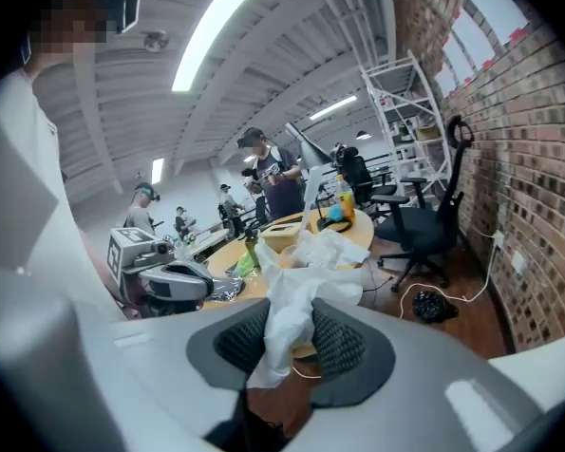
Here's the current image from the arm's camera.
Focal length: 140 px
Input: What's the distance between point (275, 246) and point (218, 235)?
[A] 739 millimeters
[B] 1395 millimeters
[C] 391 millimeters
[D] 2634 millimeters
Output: [B] 1395 millimeters
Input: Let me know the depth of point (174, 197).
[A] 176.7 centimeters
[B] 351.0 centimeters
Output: [B] 351.0 centimeters
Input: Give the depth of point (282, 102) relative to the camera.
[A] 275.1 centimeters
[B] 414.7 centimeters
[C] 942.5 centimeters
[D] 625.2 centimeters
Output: [A] 275.1 centimeters
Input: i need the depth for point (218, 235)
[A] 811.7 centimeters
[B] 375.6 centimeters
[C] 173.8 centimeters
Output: [C] 173.8 centimeters
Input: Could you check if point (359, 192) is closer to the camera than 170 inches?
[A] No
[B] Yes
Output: [B] Yes
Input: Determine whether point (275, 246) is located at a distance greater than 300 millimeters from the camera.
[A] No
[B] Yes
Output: [B] Yes
